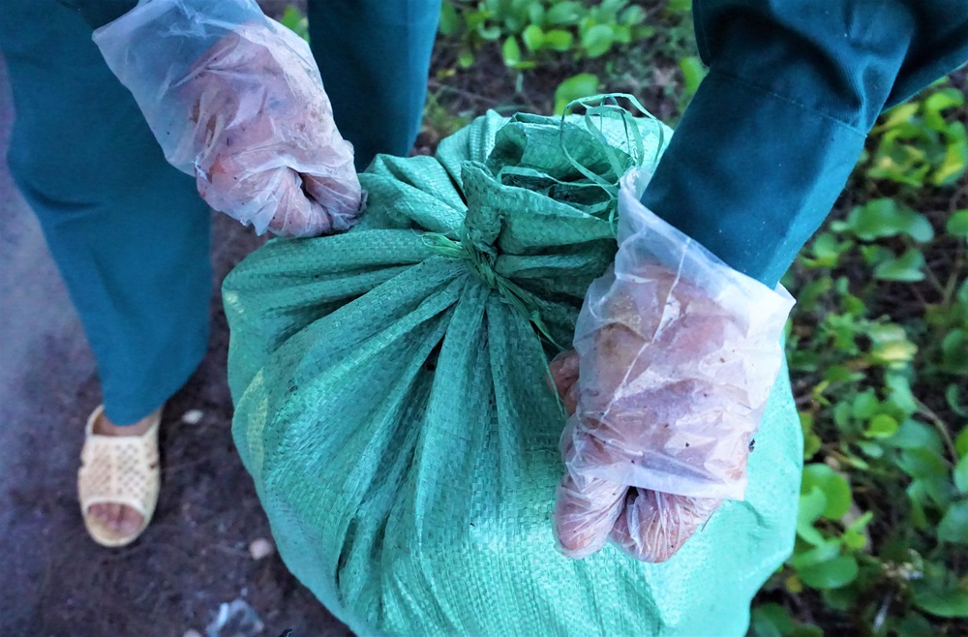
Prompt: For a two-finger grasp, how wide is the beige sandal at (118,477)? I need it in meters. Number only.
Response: 0.08

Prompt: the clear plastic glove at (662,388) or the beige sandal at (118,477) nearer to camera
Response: clear plastic glove

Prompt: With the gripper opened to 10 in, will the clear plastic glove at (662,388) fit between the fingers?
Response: yes

